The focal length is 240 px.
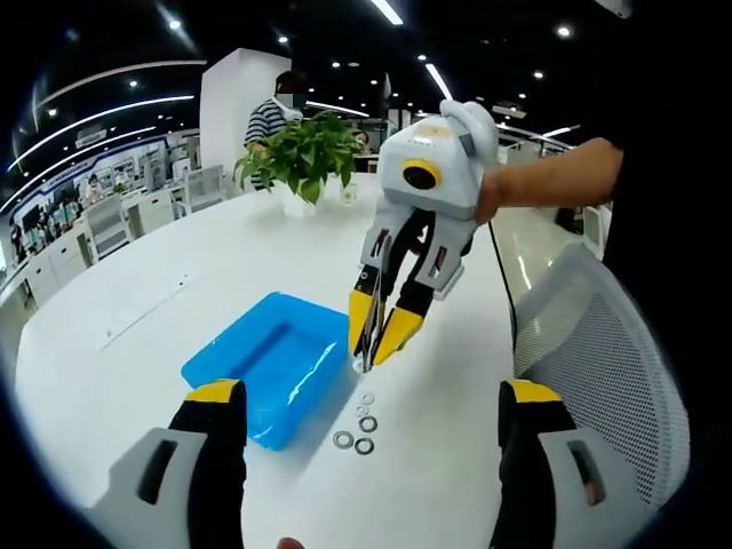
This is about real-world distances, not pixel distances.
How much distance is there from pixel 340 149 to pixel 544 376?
0.696 metres

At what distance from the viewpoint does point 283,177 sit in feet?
1.923

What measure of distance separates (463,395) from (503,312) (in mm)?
190

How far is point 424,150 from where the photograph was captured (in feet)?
0.426

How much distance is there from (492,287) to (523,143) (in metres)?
6.244

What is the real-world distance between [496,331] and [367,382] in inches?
8.28

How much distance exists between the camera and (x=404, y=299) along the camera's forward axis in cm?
17.1

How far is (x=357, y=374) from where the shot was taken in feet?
0.849

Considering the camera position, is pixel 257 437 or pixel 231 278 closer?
pixel 257 437

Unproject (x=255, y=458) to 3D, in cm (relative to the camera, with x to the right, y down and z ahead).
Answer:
(-10.7, 16.9, 15.7)

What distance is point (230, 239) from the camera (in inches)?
22.98

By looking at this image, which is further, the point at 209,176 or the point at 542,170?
the point at 209,176

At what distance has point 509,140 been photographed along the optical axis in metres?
4.567

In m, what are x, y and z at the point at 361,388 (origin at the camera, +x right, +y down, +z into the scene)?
(-0.010, 0.123, 0.243)

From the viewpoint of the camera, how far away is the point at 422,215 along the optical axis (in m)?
0.201

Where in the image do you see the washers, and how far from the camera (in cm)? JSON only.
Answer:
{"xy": [371, 424], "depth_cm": 20.4}

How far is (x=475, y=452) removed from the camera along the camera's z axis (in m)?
0.171

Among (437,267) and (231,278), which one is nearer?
(437,267)
